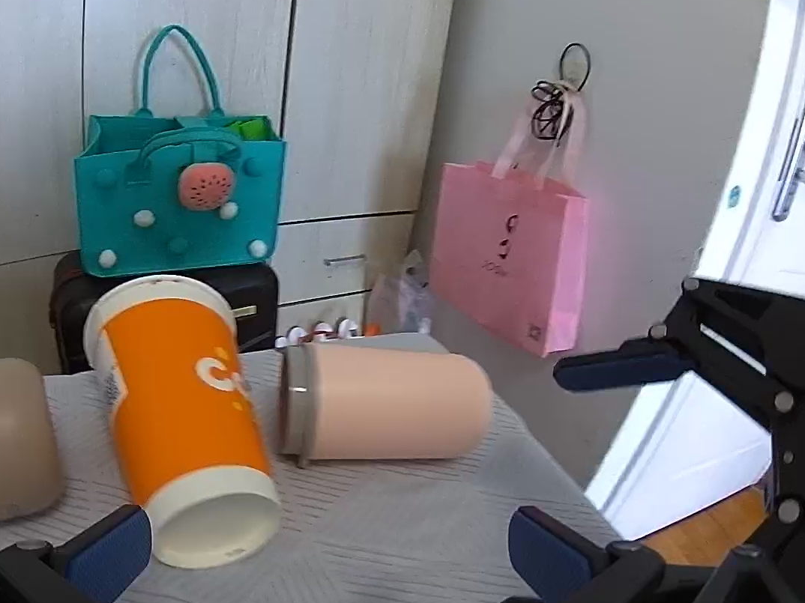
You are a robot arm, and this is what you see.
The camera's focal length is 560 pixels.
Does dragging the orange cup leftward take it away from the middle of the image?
yes

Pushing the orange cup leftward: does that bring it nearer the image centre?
no

